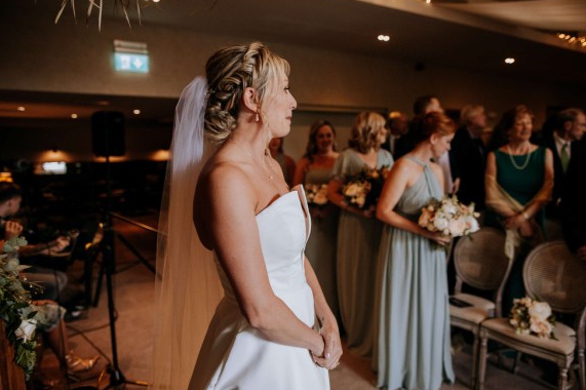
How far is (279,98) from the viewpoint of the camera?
4.20 feet

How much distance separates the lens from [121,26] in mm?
5533

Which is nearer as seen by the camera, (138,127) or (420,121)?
(420,121)

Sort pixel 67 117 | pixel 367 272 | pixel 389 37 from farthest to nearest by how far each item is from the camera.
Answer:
pixel 67 117 > pixel 389 37 > pixel 367 272

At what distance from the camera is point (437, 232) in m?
2.65

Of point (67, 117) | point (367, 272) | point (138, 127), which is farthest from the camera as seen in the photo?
point (138, 127)

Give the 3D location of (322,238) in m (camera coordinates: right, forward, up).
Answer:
(0.29, 4.04, -0.43)

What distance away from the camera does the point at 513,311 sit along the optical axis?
2680 mm

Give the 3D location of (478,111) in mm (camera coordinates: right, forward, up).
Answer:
(1977, 4331, 890)

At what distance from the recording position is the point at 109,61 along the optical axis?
5.56m

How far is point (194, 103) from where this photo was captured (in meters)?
1.41

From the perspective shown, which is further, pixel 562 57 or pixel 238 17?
pixel 562 57

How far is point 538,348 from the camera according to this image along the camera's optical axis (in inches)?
97.8

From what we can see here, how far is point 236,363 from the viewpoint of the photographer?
1256mm

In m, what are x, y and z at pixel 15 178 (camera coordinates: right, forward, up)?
(-7.09, 10.55, 0.43)

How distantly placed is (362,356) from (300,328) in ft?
7.92

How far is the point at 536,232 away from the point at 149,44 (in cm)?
528

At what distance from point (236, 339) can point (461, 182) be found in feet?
12.0

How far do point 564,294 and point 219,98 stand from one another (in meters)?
2.68

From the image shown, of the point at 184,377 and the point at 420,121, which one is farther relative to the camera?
the point at 420,121

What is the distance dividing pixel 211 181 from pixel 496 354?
3137mm

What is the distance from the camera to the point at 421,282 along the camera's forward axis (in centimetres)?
279

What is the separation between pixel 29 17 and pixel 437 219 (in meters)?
5.35
